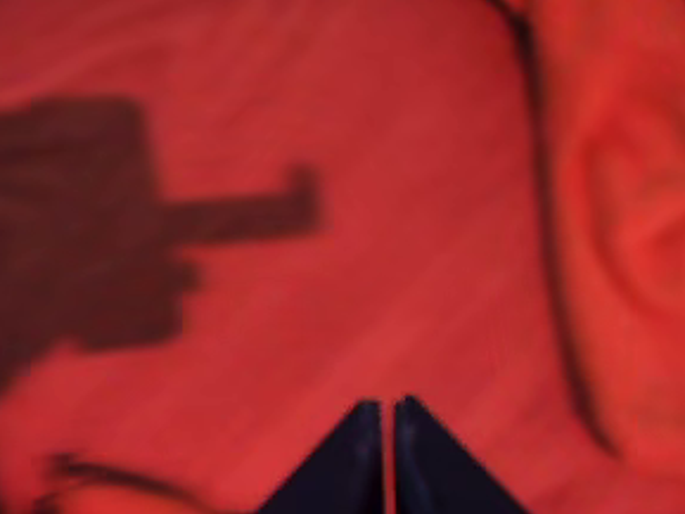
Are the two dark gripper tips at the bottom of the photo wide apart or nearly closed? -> The gripper tips are nearly closed, with only a narrow gap between them.
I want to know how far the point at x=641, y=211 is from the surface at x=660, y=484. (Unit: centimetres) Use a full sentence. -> The distance separating the point at x=641, y=211 and the surface at x=660, y=484 is roughly 8.9 centimetres.
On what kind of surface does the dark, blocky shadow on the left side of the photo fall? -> The shadow falls on a red, cloth-like surface.
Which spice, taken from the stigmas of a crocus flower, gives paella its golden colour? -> Saffron
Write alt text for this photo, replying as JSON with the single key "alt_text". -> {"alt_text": "Blurry close-up of a red surface with a dark blocky shadow on the left, an orange-red form on the right and two dark gripper tips at the bottom."}
